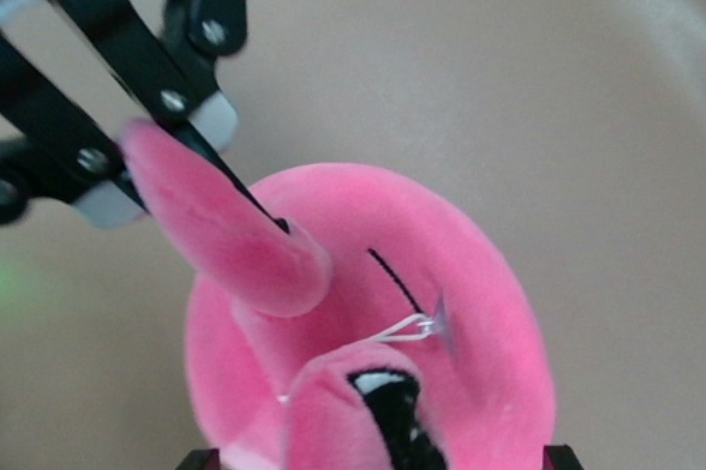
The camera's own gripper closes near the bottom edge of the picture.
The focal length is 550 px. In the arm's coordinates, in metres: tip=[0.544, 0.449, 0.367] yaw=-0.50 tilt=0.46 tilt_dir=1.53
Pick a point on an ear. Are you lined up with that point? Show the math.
Ear: at (276, 270)
Going straight down, the gripper lands at: (382, 456)
Gap right in the picture ≈ -0.033 m
Gap up in the picture ≈ 0.057 m
Picture right, in the arm's axes = (cos(yaw), sin(yaw)) = (cos(-0.50), sin(-0.50)) = (0.878, -0.479)
Picture up, in the arm's axes = (-sin(yaw), cos(yaw)) = (0.479, 0.878)
Move = gap right × picture right + gap up × picture up = -0.033 × (0.878, -0.479) + 0.057 × (0.479, 0.878) = (-0.002, 0.066) m
Target = tip + move = (0.544, 0.449) + (-0.002, 0.066) = (0.542, 0.515) m
Length of the move = √((-0.002)² + 0.066²) = 0.066 m
Lined up (within 0.02 m)? 0.066 ≥ 0.02, so no
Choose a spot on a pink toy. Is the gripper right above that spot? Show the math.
Pink toy: at (366, 364)
Going straight down, the gripper lands at: (382, 456)
Gap right in the picture ≈ -0.002 m
Gap up in the picture ≈ 0.027 m
Picture right, in the arm's axes = (cos(yaw), sin(yaw)) = (cos(-0.50), sin(-0.50)) = (0.878, -0.479)
Picture up, in the arm's axes = (-sin(yaw), cos(yaw)) = (0.479, 0.878)
Move = gap right × picture right + gap up × picture up = -0.002 × (0.878, -0.479) + 0.027 × (0.479, 0.878) = (0.011, 0.025) m
Target = tip + move = (0.544, 0.449) + (0.011, 0.025) = (0.555, 0.474) m
Length of the move = √(0.011² + 0.025²) = 0.027 m
Lined up (within 0.02 m)? 0.027 ≥ 0.02, so no
